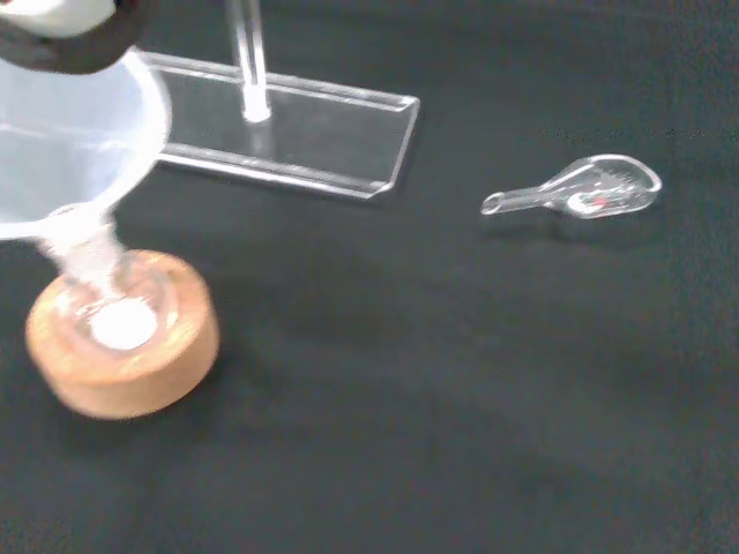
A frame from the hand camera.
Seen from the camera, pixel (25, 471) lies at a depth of 30.7 centimeters.
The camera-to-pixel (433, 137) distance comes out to 46.7 centimeters.
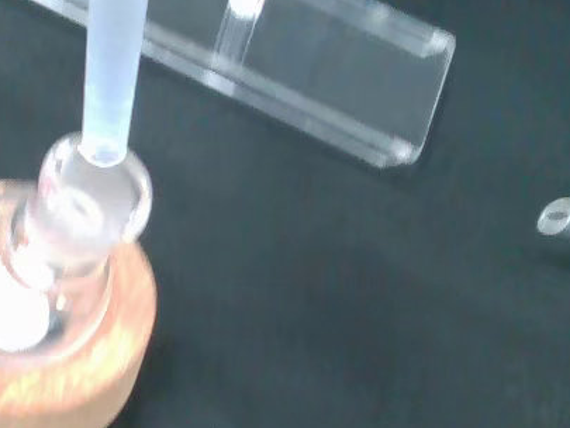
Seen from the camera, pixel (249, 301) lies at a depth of 30.5 centimeters.
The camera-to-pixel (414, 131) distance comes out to 39.4 centimeters.
